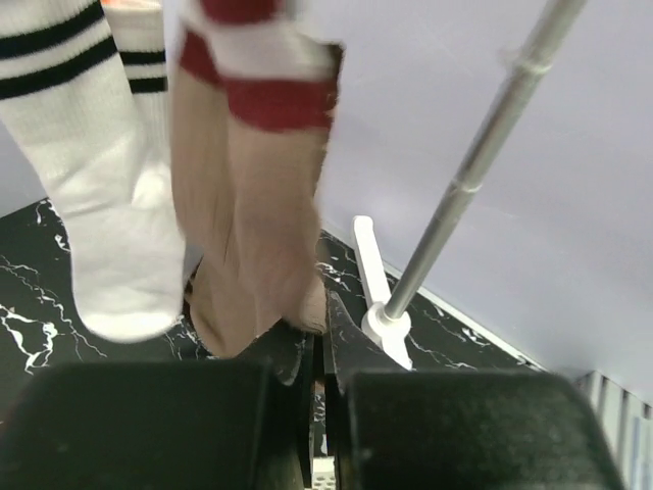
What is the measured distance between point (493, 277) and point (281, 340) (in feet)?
1.771

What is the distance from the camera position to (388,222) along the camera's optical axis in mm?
623

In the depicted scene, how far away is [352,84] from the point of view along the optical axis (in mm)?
529

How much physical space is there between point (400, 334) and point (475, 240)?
17.5cm

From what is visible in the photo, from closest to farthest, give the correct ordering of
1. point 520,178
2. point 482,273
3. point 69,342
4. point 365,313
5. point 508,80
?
point 508,80 < point 69,342 < point 520,178 < point 365,313 < point 482,273

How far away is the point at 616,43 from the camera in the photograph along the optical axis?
1.174 feet

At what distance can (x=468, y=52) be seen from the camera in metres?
0.430

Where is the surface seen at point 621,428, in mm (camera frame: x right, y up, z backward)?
(380, -232, -509)

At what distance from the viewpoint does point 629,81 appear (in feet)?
1.206

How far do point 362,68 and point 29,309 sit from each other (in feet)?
1.596

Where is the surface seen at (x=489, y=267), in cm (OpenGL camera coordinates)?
(23.1, -2.7, -56.7)

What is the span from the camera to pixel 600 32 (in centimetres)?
35.9

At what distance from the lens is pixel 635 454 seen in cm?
48.7

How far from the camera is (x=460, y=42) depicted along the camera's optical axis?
1.407ft

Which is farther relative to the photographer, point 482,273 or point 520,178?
point 482,273

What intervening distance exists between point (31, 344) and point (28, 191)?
0.722 feet

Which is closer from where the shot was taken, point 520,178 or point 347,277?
point 520,178
